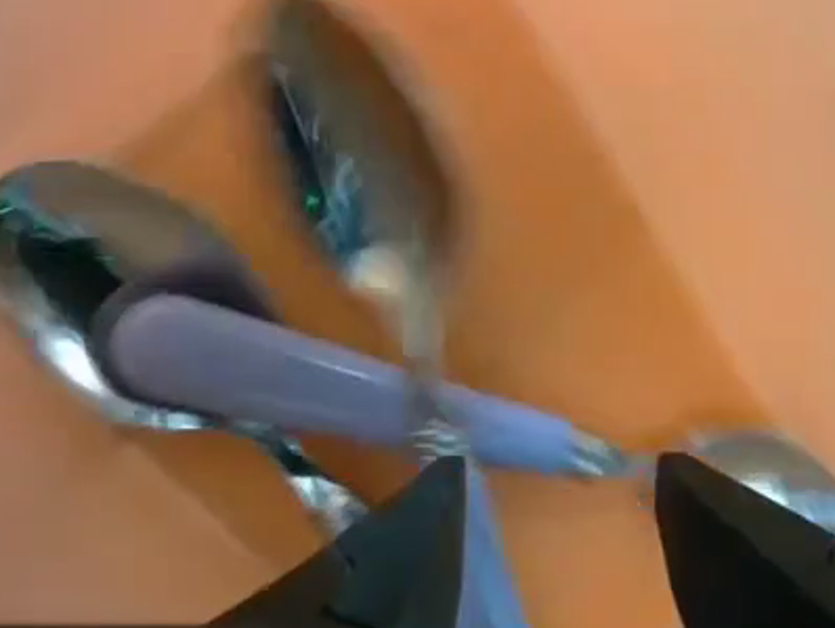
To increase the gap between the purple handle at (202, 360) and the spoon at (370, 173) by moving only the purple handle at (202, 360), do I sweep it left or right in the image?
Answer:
left
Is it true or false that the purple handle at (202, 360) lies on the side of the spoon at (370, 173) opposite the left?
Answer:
false
